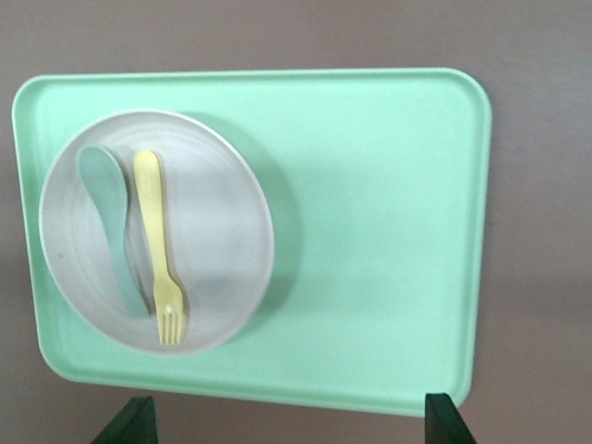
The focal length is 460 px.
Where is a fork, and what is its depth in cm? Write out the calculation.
Position in the image: (167, 293)
Edges: (145, 149), (175, 343)
Span in the image = √((175 − 145)² + (343 − 149)²) = 196 px
Actual span ≈ 16.2 cm
Depth = focal length × actual span / span in the image = 460 × 16.2 / 196 = 38.0 cm
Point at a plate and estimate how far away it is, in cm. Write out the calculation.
Position in the image: (219, 231)
Edges: (156, 110), (156, 351)
Span in the image = 351 − 110 = 241 px
Actual span ≈ 19.8 cm
Depth = focal length × actual span / span in the image = 460 × 19.8 / 241 = 37.8 cm
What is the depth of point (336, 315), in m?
0.368
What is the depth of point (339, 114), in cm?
34.0
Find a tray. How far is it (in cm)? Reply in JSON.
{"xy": [367, 158], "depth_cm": 34.2}
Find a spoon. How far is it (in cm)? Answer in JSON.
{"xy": [101, 174], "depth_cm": 36.0}
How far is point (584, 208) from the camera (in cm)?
32.4
